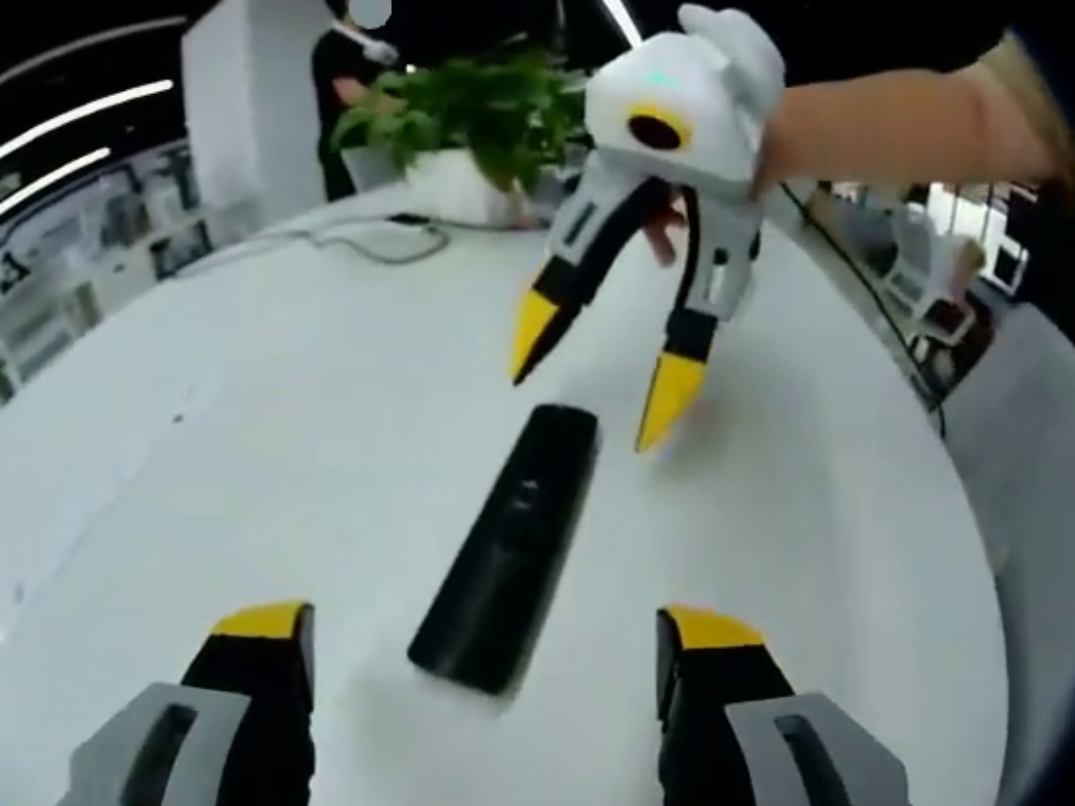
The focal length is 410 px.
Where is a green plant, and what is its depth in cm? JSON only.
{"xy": [511, 109], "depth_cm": 43.6}
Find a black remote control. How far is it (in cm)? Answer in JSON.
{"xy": [483, 620], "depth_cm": 13.6}
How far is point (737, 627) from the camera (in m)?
0.079
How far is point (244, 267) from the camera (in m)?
0.587
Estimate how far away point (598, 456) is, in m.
0.213
